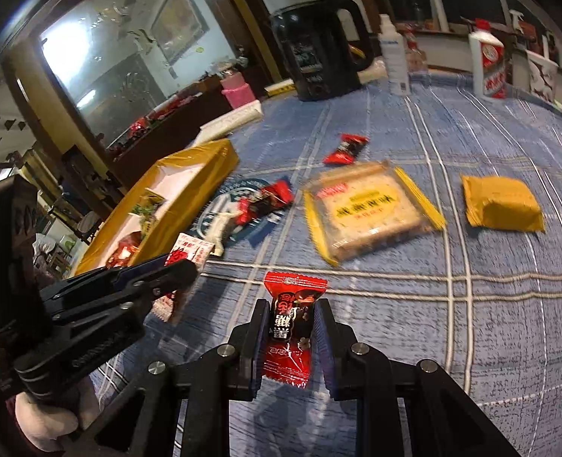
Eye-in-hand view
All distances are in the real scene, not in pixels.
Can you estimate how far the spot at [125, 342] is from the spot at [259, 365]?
approx 6.6 cm
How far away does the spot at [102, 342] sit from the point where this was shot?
Depth: 7.1 cm.
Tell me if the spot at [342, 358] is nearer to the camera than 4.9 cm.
No
